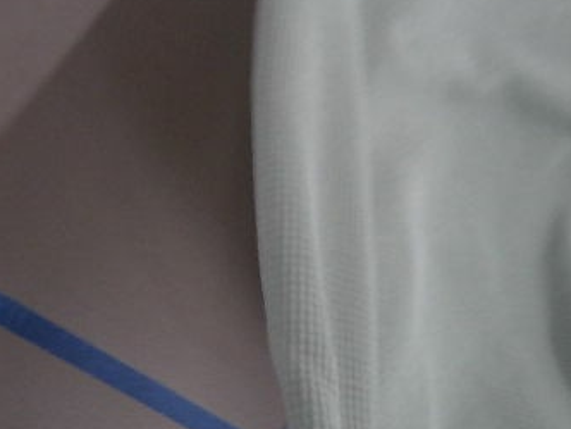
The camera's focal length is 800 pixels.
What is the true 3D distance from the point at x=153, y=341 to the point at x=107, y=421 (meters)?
About 0.035m, straight-line.
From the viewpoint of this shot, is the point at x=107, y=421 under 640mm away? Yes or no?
Yes
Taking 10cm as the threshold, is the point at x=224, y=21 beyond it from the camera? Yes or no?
Yes
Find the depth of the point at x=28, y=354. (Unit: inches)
Approximately 11.2in.
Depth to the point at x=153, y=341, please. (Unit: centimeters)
Depth: 30.4cm.
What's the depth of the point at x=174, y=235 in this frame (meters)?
Approximately 0.299m.
